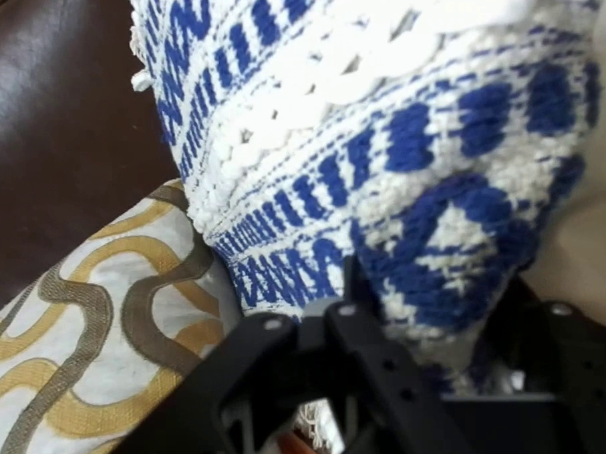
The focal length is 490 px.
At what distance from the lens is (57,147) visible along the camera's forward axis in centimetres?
54.1

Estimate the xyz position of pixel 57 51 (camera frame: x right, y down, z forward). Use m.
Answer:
(-0.264, -0.190, 0.549)

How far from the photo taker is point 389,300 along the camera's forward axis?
13.4cm

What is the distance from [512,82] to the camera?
4.27 inches

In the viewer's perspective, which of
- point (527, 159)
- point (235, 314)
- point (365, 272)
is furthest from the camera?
point (235, 314)

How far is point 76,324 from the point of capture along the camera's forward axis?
1.154 feet

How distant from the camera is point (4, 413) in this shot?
12.88 inches

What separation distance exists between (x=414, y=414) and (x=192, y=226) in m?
0.330

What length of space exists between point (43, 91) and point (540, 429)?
0.592 metres

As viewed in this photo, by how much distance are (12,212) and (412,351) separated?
1.756 feet

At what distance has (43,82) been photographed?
54.8 centimetres

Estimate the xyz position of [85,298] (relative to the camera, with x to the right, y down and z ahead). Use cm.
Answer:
(-15.7, 5.2, 36.5)

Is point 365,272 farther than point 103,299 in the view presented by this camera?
No

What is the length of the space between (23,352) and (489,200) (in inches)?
13.97

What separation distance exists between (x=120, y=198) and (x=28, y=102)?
148 millimetres

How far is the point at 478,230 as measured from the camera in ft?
0.387

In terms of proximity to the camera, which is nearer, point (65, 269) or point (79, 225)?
point (65, 269)

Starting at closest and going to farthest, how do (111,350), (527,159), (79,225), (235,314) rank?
(527,159), (111,350), (235,314), (79,225)

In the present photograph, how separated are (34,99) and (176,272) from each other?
31.7cm

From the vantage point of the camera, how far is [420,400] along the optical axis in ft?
0.279

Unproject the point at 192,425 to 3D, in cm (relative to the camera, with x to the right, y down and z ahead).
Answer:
(-1.9, 3.5, 8.7)

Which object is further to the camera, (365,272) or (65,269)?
(65,269)

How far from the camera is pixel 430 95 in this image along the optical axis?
0.116 meters
